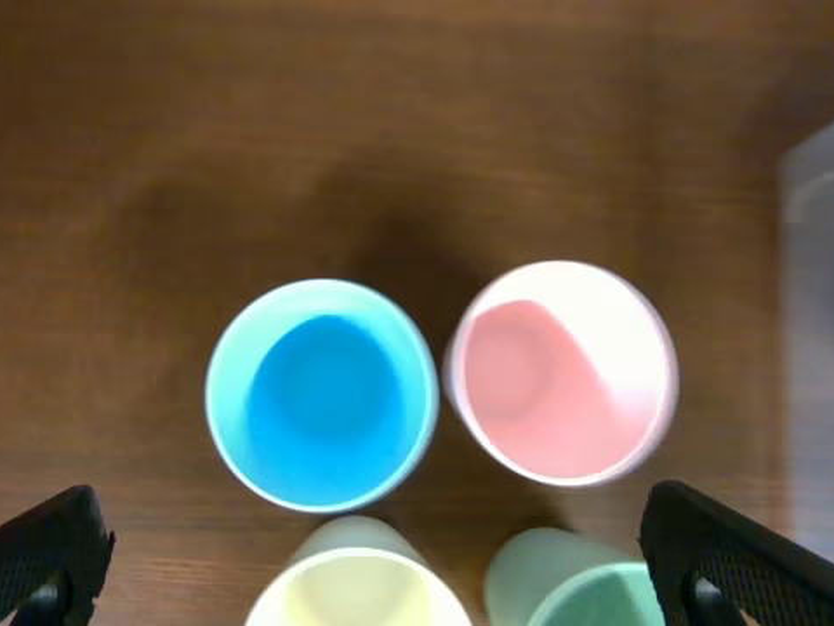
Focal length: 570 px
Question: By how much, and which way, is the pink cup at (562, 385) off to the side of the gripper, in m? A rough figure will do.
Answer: 0.09m right

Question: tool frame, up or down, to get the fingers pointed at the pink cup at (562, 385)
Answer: down

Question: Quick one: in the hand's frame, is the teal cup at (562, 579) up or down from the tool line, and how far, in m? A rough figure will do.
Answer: 0.09m down

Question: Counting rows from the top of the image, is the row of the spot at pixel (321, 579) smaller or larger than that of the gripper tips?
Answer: larger

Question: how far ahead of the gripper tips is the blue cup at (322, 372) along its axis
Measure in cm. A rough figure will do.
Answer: 17cm

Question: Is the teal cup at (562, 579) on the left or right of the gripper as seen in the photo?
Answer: right

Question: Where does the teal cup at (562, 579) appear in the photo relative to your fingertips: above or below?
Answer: below

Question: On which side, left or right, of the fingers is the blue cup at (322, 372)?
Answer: left

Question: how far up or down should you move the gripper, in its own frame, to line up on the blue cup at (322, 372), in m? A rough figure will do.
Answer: 0.08m down

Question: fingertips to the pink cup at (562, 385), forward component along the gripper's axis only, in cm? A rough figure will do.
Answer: 16cm

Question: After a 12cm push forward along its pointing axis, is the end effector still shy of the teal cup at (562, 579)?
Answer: no

